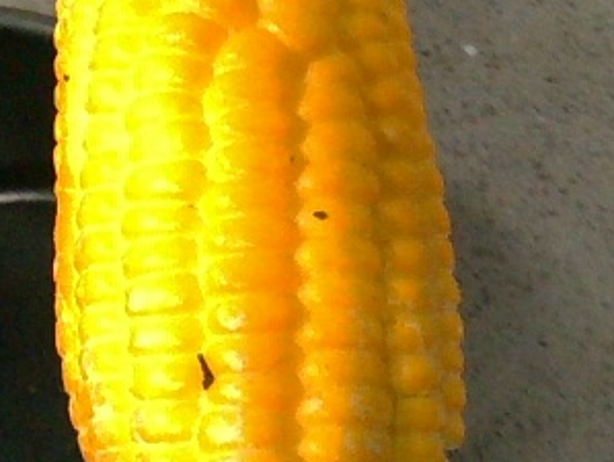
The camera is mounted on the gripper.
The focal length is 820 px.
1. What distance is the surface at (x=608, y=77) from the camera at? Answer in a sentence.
In camera coordinates, the surface at (x=608, y=77) has a depth of 266 millimeters.
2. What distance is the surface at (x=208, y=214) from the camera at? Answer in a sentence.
In camera coordinates, the surface at (x=208, y=214) has a depth of 75 millimeters.
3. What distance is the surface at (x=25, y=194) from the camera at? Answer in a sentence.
In camera coordinates, the surface at (x=25, y=194) has a depth of 241 millimeters.
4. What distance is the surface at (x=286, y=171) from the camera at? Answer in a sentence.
In camera coordinates, the surface at (x=286, y=171) has a depth of 77 millimeters.
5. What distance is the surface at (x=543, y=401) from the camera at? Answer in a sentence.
In camera coordinates, the surface at (x=543, y=401) has a depth of 224 millimeters.
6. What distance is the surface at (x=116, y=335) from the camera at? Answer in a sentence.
In camera coordinates, the surface at (x=116, y=335) has a depth of 75 millimeters.
